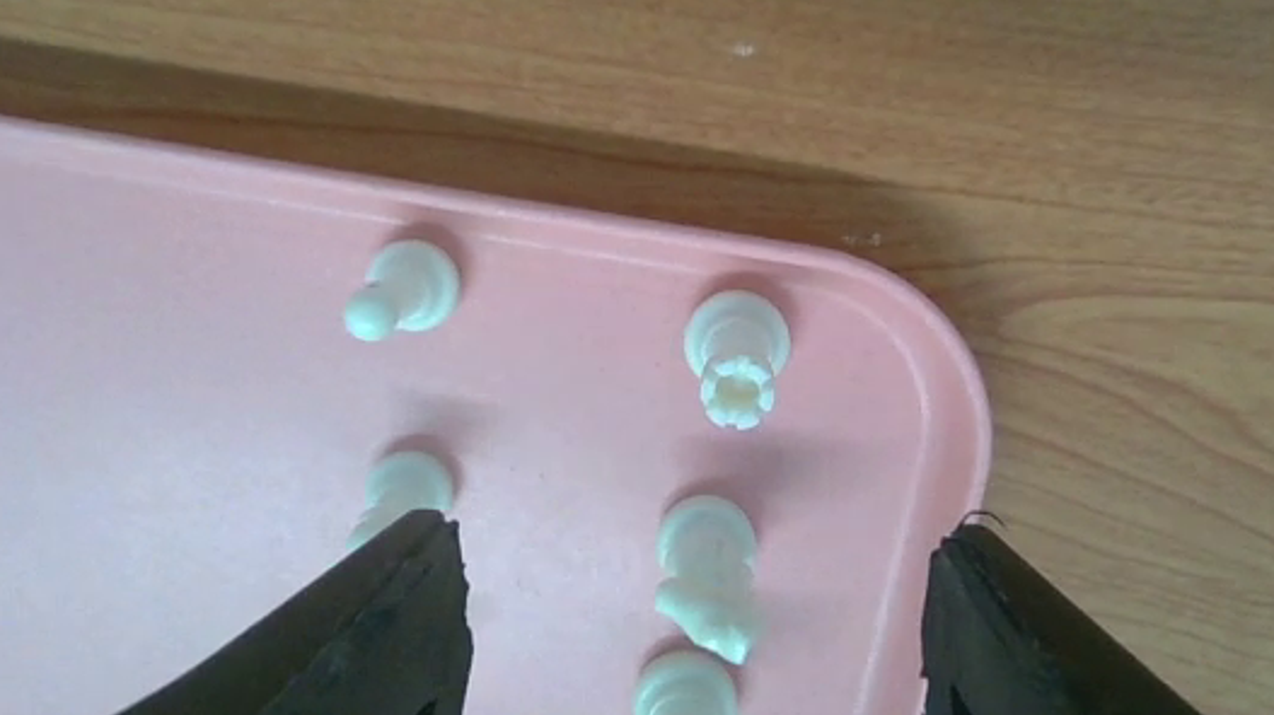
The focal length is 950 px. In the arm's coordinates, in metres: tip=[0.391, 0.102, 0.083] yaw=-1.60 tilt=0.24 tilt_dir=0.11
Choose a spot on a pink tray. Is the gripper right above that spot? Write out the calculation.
Pink tray: at (158, 419)
Where the gripper would land: (718, 398)
Error right in the image ≈ -0.104 m
Error up in the image ≈ -0.017 m
Image right, in the arm's axes = (cos(yaw), sin(yaw)) = (cos(-1.60), sin(-1.60)) = (-0.029, -1.000)
Image up, in the arm's axes = (-sin(yaw), cos(yaw)) = (1.000, -0.029)
Move = error right * image right + error up * image up = -0.104 * (-0.029, -1.000) + (-0.017) * (1.000, -0.029) = (-0.014, 0.104) m
New position = tip + move = (0.391, 0.102) + (-0.014, 0.104) = (0.377, 0.206) m
Distance to move = sqrt((-0.014)^2 + 0.104^2) = 0.105 m
Lined up (within 0.02 m)? 0.105 >= 0.02, so no
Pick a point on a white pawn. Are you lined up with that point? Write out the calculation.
White pawn: at (412, 288)
Where the gripper would land: (718, 398)
Error right in the image ≈ -0.050 m
Error up in the image ≈ 0.012 m
Image right, in the arm's axes = (cos(yaw), sin(yaw)) = (cos(-1.60), sin(-1.60)) = (-0.029, -1.000)
Image up, in the arm's axes = (-sin(yaw), cos(yaw)) = (1.000, -0.029)
Move = error right * image right + error up * image up = -0.050 * (-0.029, -1.000) + 0.012 * (1.000, -0.029) = (0.013, 0.050) m
New position = tip + move = (0.391, 0.102) + (0.013, 0.050) = (0.404, 0.152) m
Distance to move = sqrt(0.013^2 + 0.050^2) = 0.052 m
Lined up (within 0.02 m)? 0.052 >= 0.02, so no
